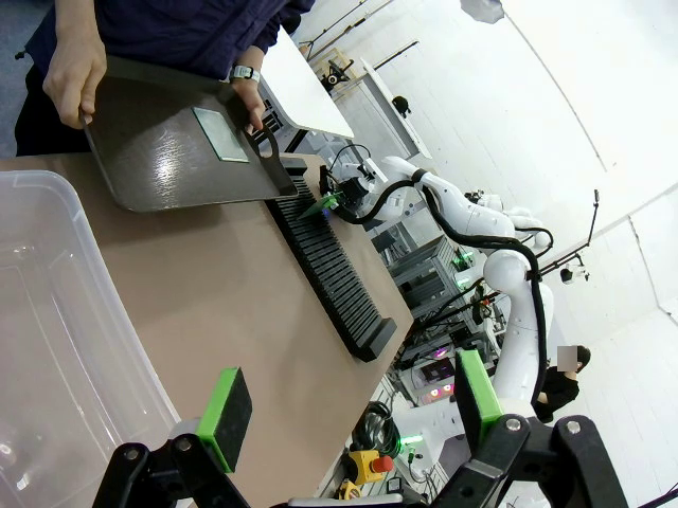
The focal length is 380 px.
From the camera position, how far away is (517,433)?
0.085 metres

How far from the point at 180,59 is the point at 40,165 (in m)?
0.310

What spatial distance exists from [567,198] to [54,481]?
4.373 meters

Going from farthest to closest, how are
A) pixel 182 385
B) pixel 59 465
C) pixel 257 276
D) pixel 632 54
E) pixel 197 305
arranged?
pixel 632 54, pixel 257 276, pixel 197 305, pixel 182 385, pixel 59 465

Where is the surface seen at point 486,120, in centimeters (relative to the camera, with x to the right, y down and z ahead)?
(156.9, -148.5, 370.3)

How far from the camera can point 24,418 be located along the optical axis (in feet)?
0.810

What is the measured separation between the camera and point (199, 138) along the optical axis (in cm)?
59.1

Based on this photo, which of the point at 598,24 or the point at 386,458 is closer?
the point at 386,458

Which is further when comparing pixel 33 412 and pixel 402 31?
pixel 402 31

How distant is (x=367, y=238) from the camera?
115.2 cm

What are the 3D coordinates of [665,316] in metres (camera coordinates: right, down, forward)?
(3.805, 0.670, 3.274)

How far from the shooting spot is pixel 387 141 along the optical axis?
3.923m

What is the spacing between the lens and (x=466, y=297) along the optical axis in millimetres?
2576

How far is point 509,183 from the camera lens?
3794 mm

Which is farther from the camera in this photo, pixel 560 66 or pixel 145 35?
pixel 560 66

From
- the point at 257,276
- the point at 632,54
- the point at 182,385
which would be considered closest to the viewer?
the point at 182,385

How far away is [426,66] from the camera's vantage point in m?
3.774

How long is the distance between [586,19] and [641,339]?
3617 millimetres

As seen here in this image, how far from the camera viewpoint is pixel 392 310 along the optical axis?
1.051 m

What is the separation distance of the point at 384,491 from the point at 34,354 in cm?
86.5

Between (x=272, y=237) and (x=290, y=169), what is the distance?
0.218 m

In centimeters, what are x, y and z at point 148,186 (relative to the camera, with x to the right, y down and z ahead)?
(-24.5, -9.4, 44.7)

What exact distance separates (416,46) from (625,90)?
7.818 feet
